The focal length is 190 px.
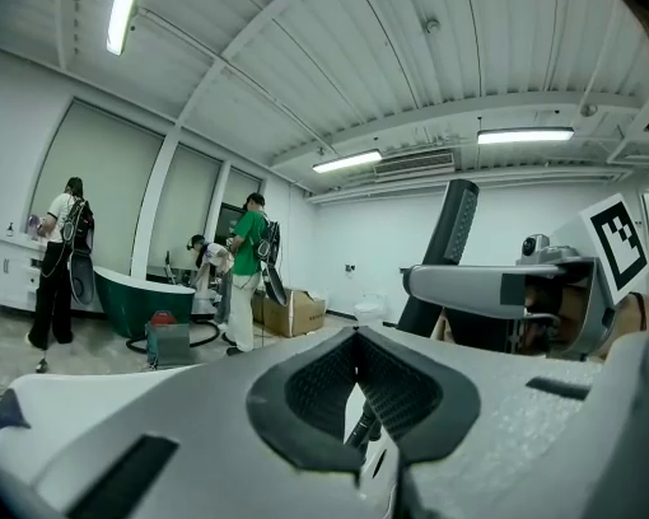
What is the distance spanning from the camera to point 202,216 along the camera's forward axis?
287.6 centimetres

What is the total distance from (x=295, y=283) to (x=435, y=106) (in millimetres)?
3982

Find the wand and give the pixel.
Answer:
[454,224]

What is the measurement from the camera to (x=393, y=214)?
136.69 inches

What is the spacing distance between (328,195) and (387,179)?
133.3 cm

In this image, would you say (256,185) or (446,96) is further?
(256,185)

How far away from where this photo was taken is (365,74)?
4.472 feet

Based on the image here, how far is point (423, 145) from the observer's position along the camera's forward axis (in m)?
2.246

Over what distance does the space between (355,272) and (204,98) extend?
3844mm

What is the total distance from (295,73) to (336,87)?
1.518ft

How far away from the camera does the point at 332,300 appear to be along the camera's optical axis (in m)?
4.211

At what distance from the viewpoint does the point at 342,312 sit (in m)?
4.038

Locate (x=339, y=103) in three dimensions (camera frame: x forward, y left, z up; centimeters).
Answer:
(184.1, -12.5, 184.0)

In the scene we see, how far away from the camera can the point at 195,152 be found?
101.51 inches

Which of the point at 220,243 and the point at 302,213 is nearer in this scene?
the point at 220,243

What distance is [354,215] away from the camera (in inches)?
158.18

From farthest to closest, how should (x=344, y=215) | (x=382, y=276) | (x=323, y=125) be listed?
(x=344, y=215) → (x=382, y=276) → (x=323, y=125)

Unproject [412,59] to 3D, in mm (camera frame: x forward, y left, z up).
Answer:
(1063, -748, 1802)
